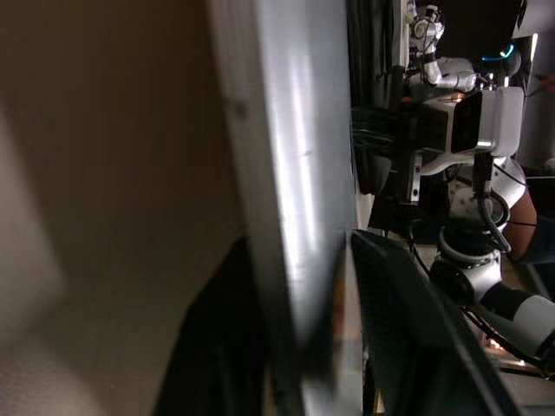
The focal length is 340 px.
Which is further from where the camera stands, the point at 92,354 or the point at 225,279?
the point at 92,354

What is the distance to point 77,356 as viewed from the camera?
0.09 meters

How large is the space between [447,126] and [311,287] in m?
0.25

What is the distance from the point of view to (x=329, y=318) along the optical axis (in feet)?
0.26

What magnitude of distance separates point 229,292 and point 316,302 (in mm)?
21

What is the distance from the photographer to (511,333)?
1.268 ft

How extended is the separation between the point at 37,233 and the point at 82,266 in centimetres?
1.3

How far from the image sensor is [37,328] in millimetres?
83

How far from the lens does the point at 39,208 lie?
0.278ft

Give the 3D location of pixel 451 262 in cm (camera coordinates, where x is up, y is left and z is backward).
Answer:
(-7.0, -21.5, -42.1)

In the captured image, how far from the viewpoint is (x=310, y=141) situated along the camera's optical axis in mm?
70

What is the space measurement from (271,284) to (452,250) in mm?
414

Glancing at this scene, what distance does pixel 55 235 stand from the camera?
0.282 ft

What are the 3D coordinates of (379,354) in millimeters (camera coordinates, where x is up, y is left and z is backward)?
(-30, -21, -69)

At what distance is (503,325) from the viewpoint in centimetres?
39.1

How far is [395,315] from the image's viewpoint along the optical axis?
0.06 metres

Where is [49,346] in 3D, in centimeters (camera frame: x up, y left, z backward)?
(-3.5, 5.7, -8.4)
